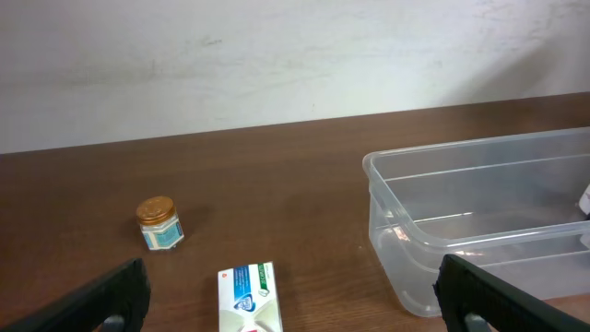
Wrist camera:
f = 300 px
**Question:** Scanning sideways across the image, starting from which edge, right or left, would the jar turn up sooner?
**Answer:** left

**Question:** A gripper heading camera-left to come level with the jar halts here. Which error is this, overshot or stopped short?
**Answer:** stopped short

